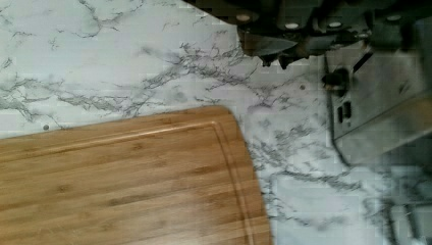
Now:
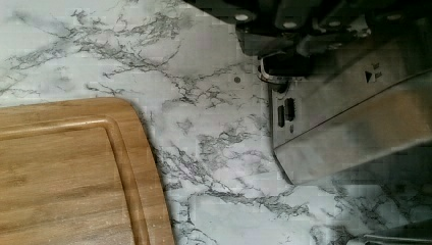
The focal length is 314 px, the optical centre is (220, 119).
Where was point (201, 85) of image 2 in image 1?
[275, 93]
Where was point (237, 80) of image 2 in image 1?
[302, 87]
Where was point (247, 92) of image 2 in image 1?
[310, 96]
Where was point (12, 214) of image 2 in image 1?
[160, 185]
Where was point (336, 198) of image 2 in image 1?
[385, 177]
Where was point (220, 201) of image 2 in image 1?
[293, 179]
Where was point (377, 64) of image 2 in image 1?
[406, 81]
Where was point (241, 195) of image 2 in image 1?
[309, 175]
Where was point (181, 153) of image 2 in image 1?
[263, 144]
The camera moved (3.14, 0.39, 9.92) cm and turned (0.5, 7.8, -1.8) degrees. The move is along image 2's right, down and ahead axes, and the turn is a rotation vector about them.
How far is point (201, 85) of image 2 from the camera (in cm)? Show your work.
Match in image 1: (275, 93)
Lens distortion: small
Corrected for the turn = (275, 93) rotated by (-0.5, -7.8, 1.8) degrees = (232, 97)
Disparity in x = 232 - 201 = 31 px
Pixels from centre = 232 - 220 = 12 px
Depth = (focal length * move right - pixels from centre * move ahead) / disparity = (314 * 3.14 - 12 * 9.92) / 31 = (985.96 - 119.04) / 31 = 866.92 / 31 = 28.0 cm
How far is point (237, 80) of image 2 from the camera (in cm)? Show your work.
Match in image 1: (302, 87)
Lens distortion: small
Corrected for the turn = (302, 87) rotated by (-0.5, -7.8, 1.8) degrees = (258, 92)
Disparity in x = 258 - 237 = 21 px
Pixels from centre = 258 - 220 = 38 px
Depth = (focal length * move right - pixels from centre * move ahead) / disparity = (314 * 3.14 - 38 * 9.92) / 21 = (985.96 - 376.96) / 21 = 609 / 21 = 29.0 cm
